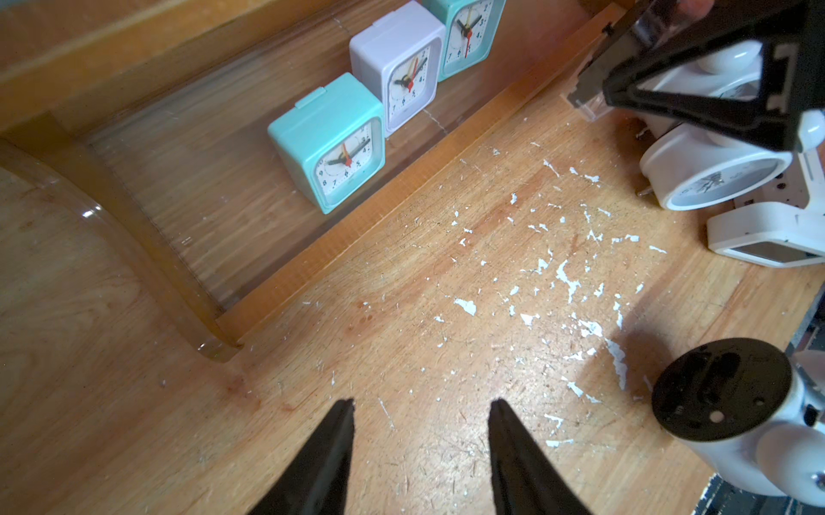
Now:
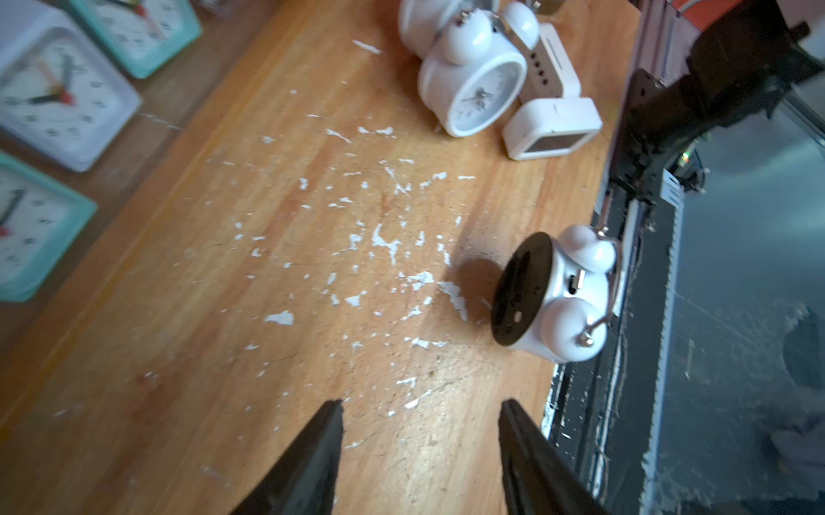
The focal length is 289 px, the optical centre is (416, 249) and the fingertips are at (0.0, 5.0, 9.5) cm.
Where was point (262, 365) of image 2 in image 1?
[442, 338]
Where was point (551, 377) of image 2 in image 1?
[698, 498]
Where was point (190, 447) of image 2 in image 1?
[376, 378]
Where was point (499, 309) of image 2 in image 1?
[669, 396]
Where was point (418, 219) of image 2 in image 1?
[601, 270]
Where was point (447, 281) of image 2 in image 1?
[614, 342]
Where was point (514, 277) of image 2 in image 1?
[702, 372]
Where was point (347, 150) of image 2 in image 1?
[555, 184]
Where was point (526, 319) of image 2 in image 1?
[736, 425]
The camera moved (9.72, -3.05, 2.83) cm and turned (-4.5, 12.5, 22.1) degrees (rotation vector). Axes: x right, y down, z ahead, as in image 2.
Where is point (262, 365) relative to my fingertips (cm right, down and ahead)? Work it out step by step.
In image 1: (442, 338)
Lens distortion: small
Without the rotation = (442, 338) rotated by (4.5, -12.5, -22.1) degrees = (407, 310)
Disparity in x = 407 - 262 = 145 px
Pixels from centre = 407 - 416 = -9 px
Depth = (focal length × move right - pixels from centre × move ahead) / disparity = (289 × 9.72 - (-9) × 2.83) / 145 = (2809.08 - (-25.47)) / 145 = 2834.55 / 145 = 19.5 cm
Right of the camera ≈ -10.4 cm
Down from the camera ≈ 7.4 cm
From the fingertips = (right, down, depth) - fingertips = (-10.4, 7.4, 19.5) - (0.0, 5.0, 9.5) = (-10.4, 2.4, 10.0) cm
Would the fingertips close on that exact spot? no
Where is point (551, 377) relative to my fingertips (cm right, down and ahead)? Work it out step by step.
In image 1: (698, 498)
Lens distortion: small
Without the rotation = (698, 498) rotated by (4.5, -12.5, -22.1) degrees = (637, 338)
Disparity in x = 637 - 551 = 86 px
Pixels from centre = 637 - 416 = 221 px
Depth = (focal length × move right - pixels from centre × move ahead) / disparity = (289 × 9.72 - 221 × 2.83) / 86 = (2809.08 - 625.43) / 86 = 2183.65 / 86 = 25.4 cm
Right of the camera ≈ 11.8 cm
Down from the camera ≈ 10.5 cm
From the fingertips = (right, down, depth) - fingertips = (11.8, 10.5, 25.4) - (0.0, 5.0, 9.5) = (11.8, 5.5, 15.9) cm
Would the fingertips close on that exact spot? no
